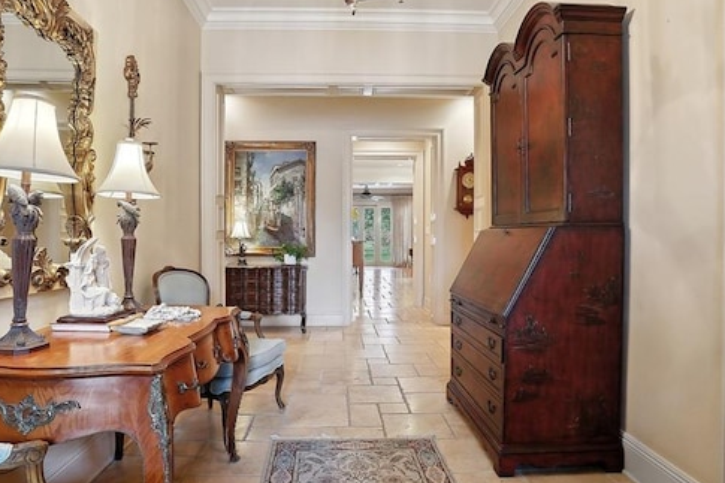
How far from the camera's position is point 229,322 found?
7.20 feet

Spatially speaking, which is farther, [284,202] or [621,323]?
[284,202]

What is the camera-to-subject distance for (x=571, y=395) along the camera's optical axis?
7.48ft

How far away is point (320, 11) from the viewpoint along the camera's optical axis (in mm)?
3920

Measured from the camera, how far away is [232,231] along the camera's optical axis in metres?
5.64

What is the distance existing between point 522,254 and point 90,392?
1948 mm

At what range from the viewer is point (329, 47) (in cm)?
403

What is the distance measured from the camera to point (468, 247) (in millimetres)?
5973

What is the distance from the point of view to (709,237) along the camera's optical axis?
1.78 metres

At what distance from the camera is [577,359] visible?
7.47 ft

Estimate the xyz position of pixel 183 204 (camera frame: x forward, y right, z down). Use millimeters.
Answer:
(3549, -1384, -288)

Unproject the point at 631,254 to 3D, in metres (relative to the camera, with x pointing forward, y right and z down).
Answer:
(2.26, 1.29, 0.06)

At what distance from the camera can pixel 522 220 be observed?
2680 mm

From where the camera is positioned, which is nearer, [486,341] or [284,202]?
[486,341]

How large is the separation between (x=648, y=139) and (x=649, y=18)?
0.54 m

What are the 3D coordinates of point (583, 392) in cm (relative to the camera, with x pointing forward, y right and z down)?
(228, 107, 73)

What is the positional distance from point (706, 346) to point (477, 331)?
105cm

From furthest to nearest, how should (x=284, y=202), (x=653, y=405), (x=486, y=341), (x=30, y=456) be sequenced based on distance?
(x=284, y=202) → (x=486, y=341) → (x=653, y=405) → (x=30, y=456)

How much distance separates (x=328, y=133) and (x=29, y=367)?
4.74 metres

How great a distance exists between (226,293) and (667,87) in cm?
456

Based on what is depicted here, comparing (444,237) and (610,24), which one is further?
(444,237)

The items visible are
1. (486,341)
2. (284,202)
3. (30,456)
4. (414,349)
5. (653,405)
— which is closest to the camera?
(30,456)

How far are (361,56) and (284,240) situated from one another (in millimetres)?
2486
